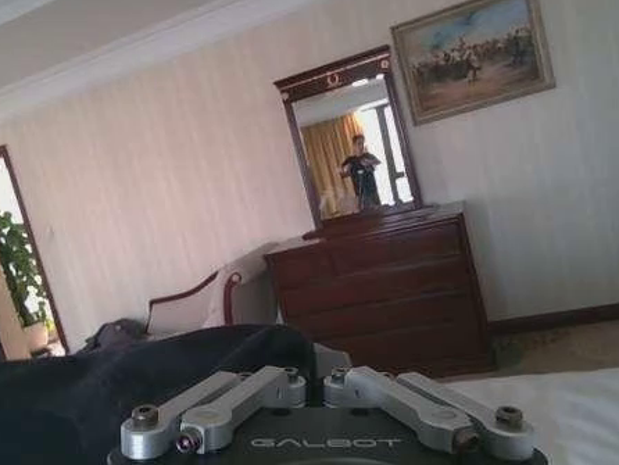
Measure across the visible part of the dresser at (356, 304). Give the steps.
Real size: about 109.3 cm
Opposite edges: (285, 317), (478, 283)
Size in the image = sqrt((478 - 285)^2 + (317 - 283)^2) = 196 px
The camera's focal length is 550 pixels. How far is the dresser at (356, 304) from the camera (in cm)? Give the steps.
Distance from the camera = focal length * real size / size in the image = 550 * 109.3 / 196 = 306.7 cm
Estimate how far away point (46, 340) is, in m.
5.506
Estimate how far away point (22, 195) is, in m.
4.337
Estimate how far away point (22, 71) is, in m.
3.858
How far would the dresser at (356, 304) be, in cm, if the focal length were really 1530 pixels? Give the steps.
Distance from the camera = focal length * real size / size in the image = 1530 * 109.3 / 196 = 853.2 cm
